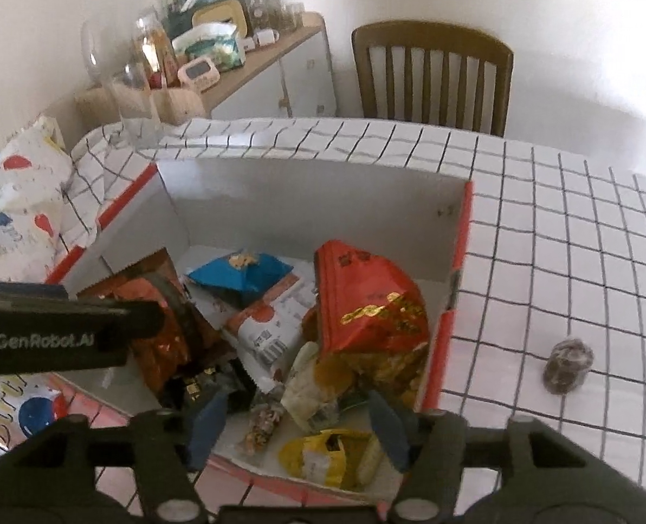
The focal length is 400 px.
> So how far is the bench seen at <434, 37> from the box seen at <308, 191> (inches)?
32.7 in
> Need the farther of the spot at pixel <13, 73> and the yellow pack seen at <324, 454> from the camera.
the spot at pixel <13, 73>
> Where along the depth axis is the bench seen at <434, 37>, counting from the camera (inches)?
34.8 in
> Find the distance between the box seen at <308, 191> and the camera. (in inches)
12.2 in
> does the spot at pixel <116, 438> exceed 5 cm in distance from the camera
yes
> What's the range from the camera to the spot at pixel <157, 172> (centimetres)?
33.9 cm
